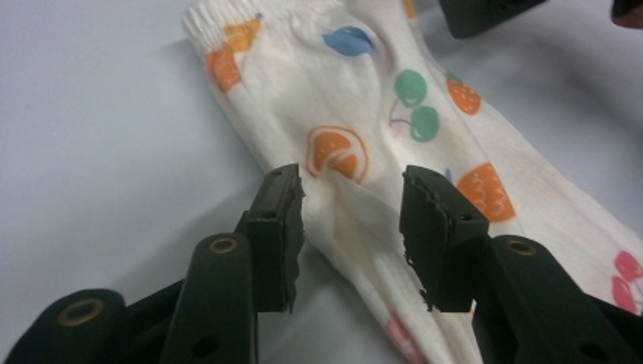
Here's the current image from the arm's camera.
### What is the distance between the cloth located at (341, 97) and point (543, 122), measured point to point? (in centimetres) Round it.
Best guess: 15 centimetres.

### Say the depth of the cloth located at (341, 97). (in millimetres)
The camera is 122 millimetres from the cloth located at (341, 97).

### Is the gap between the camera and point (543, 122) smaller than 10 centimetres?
no

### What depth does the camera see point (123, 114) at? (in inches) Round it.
5 inches or so.

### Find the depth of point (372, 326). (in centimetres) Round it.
Point (372, 326) sits about 13 centimetres away.

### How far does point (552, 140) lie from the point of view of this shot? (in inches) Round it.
8 inches, roughly.

